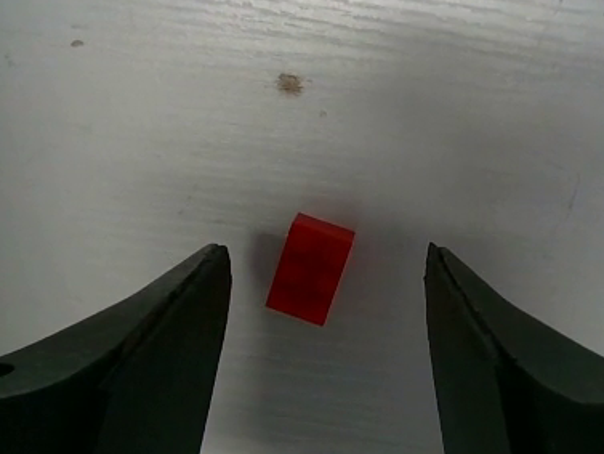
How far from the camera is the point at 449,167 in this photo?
6.09 inches

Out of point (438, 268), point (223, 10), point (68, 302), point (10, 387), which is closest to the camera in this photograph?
point (10, 387)

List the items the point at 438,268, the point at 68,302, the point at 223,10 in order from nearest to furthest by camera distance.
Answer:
the point at 438,268
the point at 223,10
the point at 68,302

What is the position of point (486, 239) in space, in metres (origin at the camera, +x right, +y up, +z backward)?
(0.047, -0.003, -0.158)

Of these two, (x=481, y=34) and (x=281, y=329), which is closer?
(x=481, y=34)

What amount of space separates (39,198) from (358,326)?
0.305ft

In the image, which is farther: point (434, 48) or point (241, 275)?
point (241, 275)

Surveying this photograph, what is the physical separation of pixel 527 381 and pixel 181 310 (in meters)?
0.062

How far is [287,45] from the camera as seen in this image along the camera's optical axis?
0.503 ft

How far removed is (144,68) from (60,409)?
11.1 centimetres

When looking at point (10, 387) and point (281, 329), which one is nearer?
point (10, 387)

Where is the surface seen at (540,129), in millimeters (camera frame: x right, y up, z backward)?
(58, 24, -148)

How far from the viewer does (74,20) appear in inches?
6.32

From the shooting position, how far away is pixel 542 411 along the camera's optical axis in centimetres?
6.0

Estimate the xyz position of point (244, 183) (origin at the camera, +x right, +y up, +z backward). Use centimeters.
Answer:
(-1.5, 1.1, -16.4)

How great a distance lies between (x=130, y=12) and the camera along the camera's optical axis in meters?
0.158

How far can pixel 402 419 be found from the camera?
17.5 cm

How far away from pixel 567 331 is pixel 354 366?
5.7cm

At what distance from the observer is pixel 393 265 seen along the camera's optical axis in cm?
16.4

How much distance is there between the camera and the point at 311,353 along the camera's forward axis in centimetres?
17.4

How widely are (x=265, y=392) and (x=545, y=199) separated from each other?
0.092 metres

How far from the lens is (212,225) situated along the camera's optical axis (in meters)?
0.169

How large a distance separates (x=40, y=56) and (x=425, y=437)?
144 millimetres
